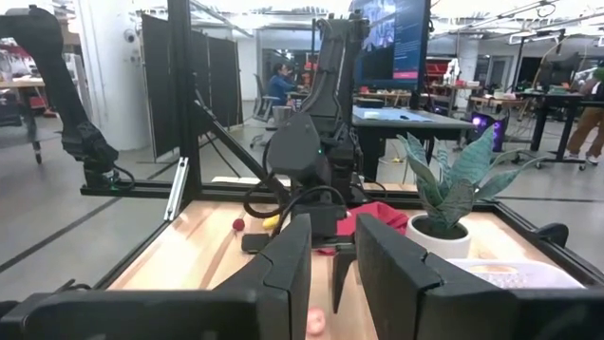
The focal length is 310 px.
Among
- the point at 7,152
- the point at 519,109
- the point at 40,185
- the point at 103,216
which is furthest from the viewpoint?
the point at 519,109

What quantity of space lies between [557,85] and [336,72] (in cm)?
515.0

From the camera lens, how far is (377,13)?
1.21 meters

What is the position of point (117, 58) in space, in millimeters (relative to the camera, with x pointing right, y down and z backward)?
(-2251, -1360, -3739)

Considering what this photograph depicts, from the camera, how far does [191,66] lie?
26.52 inches

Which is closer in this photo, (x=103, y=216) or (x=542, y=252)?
(x=542, y=252)

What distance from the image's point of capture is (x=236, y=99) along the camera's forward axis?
517.0 centimetres

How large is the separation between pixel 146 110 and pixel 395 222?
13.639 ft

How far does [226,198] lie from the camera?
2.490 ft

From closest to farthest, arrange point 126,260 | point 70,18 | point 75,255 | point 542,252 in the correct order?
point 126,260 → point 542,252 → point 75,255 → point 70,18

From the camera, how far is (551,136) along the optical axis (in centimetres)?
464.6

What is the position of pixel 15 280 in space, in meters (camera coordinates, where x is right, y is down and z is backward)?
(-1.605, 0.620, -1.717)

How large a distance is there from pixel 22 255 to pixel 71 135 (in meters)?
1.88

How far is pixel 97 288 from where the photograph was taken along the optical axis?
0.44m

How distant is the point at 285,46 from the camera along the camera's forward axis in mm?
5058

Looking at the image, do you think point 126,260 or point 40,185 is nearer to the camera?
point 126,260

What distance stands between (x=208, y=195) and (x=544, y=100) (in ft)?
16.55

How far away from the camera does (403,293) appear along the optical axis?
68 millimetres

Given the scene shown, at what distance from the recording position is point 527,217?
2.74 metres

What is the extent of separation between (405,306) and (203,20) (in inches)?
210.84

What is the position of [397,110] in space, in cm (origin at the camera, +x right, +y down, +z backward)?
(43.1, -26.8, -138.8)

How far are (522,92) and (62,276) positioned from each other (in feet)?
18.15

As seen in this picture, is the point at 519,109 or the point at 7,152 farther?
the point at 519,109
